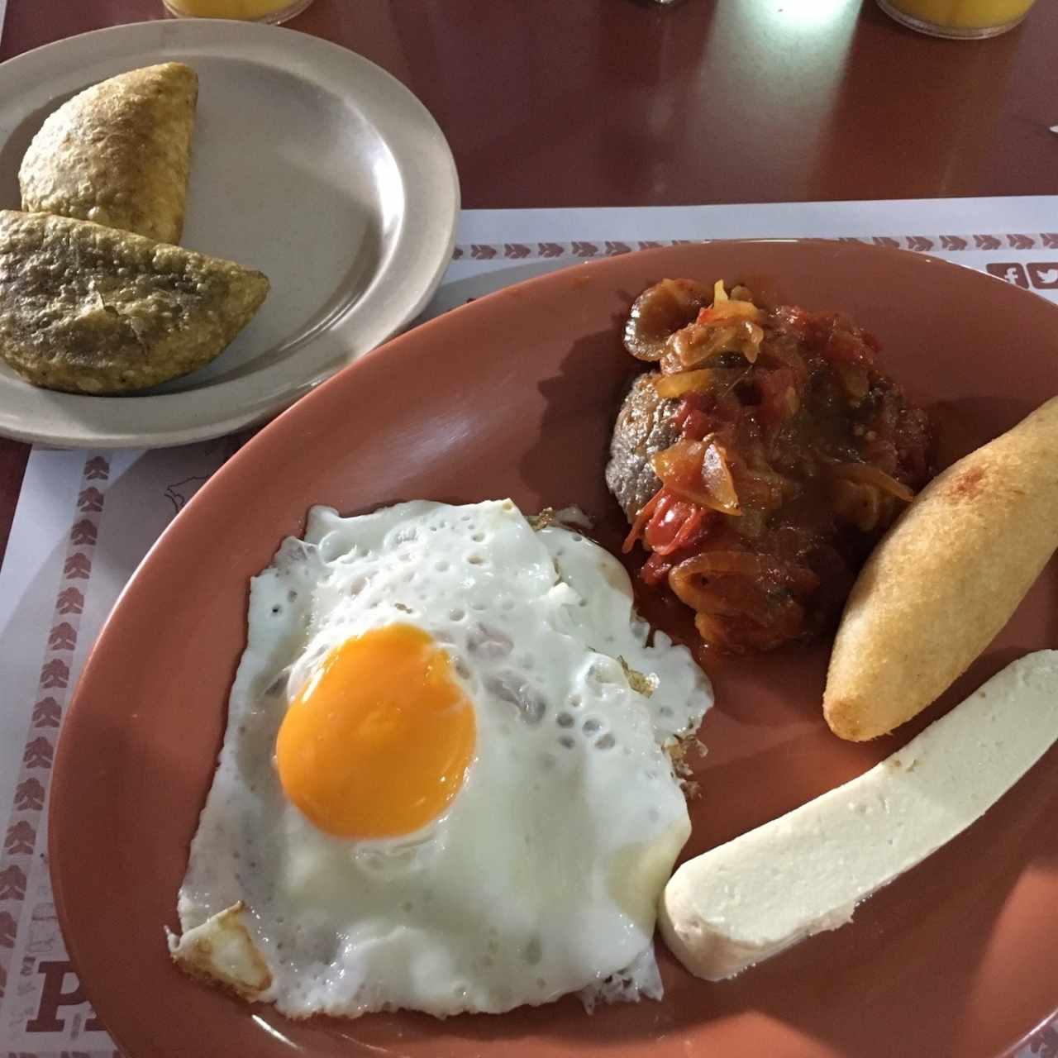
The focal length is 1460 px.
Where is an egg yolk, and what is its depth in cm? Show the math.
Location: (377, 736)
Edge pixels: (328, 831), (427, 635)
Size in pixels = √((427 - 328)² + (831 - 635)²) = 220 px
Actual size ≈ 4.7 cm
Depth = focal length · actual size / size in pixels = 1460 · 4.7 / 220 = 31.2 cm
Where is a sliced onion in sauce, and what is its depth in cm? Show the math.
Location: (698, 474)
Edge pixels: (664, 450), (741, 508)
Size in pixels = √((741 - 664)² + (508 - 450)²) = 96 px
Actual size ≈ 2.2 cm
Depth = focal length · actual size / size in pixels = 1460 · 2.2 / 96 = 33.5 cm
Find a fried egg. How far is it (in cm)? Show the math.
Location: (441, 771)
Edge pixels: (306, 1012), (573, 535)
Size in pixels = √((573 - 306)² + (1012 - 535)²) = 547 px
Actual size ≈ 11.6 cm
Depth = focal length · actual size / size in pixels = 1460 · 11.6 / 547 = 31.0 cm
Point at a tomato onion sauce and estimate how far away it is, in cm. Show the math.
Location: (767, 460)
Edge pixels: (745, 289), (780, 645)
Size in pixels = √((780 - 745)² + (645 - 289)²) = 358 px
Actual size ≈ 8.3 cm
Depth = focal length · actual size / size in pixels = 1460 · 8.3 / 358 = 33.8 cm
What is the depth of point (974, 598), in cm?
32.2
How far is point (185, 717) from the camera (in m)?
0.316
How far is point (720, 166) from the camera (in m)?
0.444
